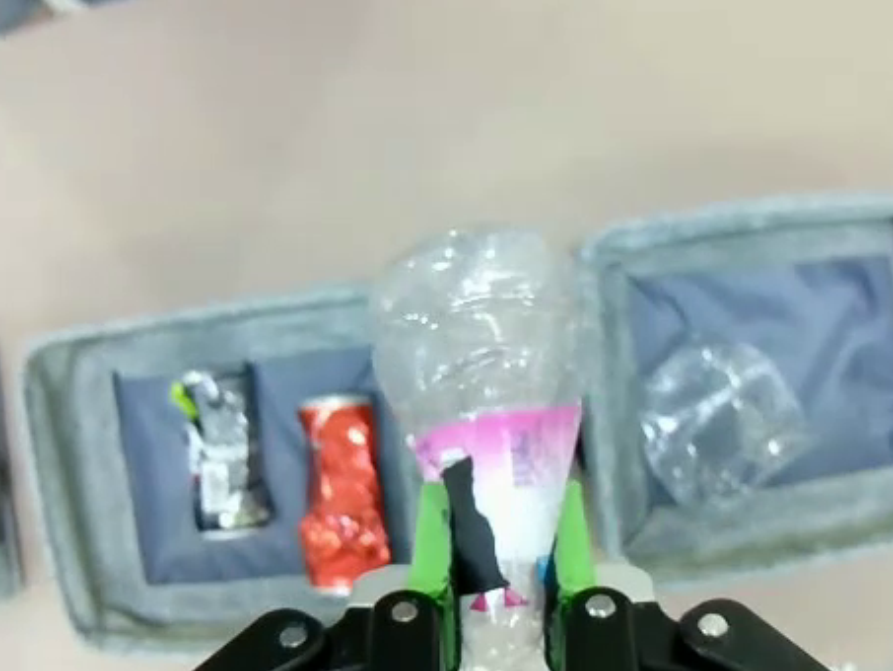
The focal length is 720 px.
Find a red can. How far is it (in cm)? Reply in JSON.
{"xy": [340, 529], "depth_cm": 45.0}
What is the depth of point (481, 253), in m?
0.137
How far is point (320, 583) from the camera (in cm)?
44.9
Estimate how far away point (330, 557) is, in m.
0.449
